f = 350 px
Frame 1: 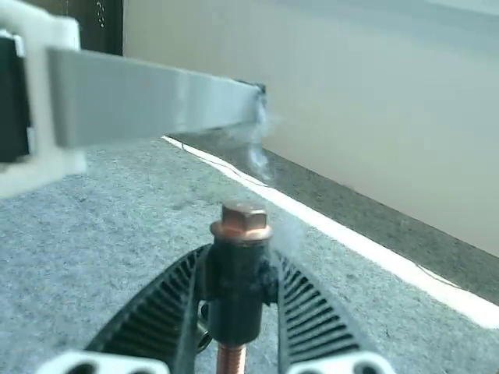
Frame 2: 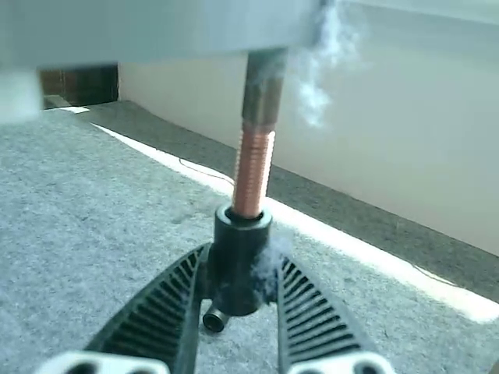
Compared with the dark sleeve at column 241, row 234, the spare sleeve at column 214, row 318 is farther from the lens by 160 millimetres.
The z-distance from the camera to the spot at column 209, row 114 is 627 millimetres.
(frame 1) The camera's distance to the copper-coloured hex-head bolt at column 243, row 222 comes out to 106 millimetres.
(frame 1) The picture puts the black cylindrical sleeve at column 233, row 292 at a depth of 109 millimetres.
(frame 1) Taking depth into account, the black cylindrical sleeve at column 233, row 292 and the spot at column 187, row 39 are 588 millimetres apart.
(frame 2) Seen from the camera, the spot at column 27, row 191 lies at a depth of 399 millimetres.
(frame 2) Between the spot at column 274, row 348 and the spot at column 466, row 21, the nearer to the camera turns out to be the spot at column 274, row 348.
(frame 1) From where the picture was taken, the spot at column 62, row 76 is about 86 millimetres away.
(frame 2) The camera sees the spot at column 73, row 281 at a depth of 290 millimetres.
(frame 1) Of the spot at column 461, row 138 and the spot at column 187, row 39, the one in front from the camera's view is the spot at column 461, row 138.
